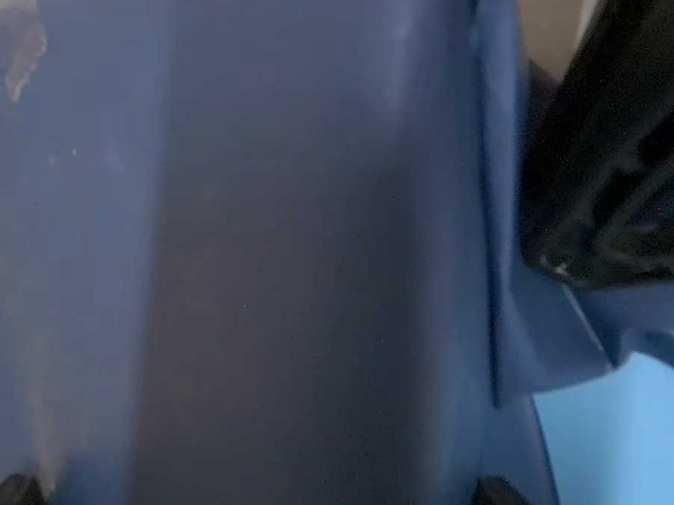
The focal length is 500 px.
**Question:** camera to the spot at pixel 579,4 distance pls
Round it. Tell me briefly.
**Answer:** 12 cm, roughly.

**Question:** Assess if the spot at pixel 595,105 is at a larger distance from the camera than the spot at pixel 571,419.
**Answer:** no

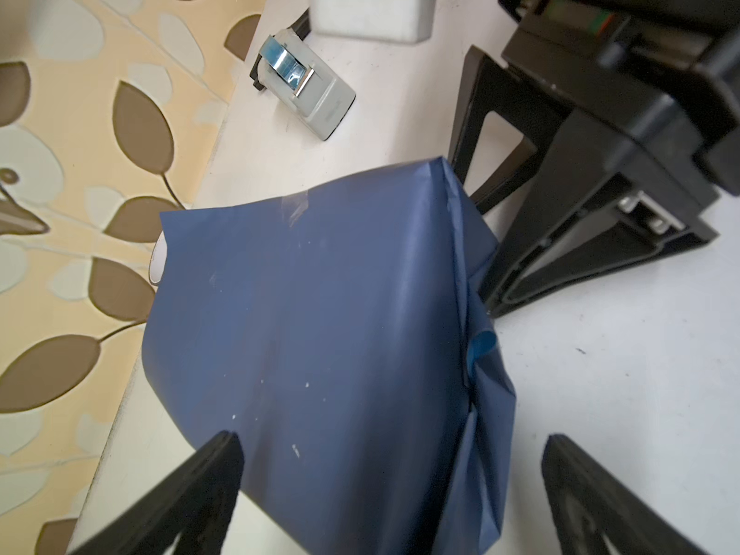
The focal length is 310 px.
**Question:** camera to the spot at pixel 138,217 distance pls
Round it. Tell me briefly.
**Answer:** 49 cm, roughly.

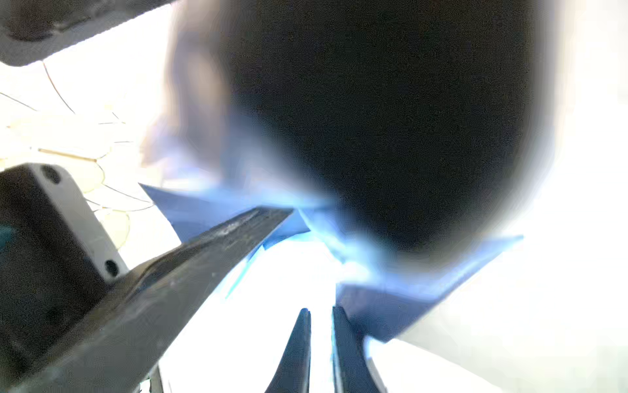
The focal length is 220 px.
**Question:** camera to the spot at pixel 75,109 distance pls
Round it. Tell me briefly.
**Answer:** 45 cm, roughly.

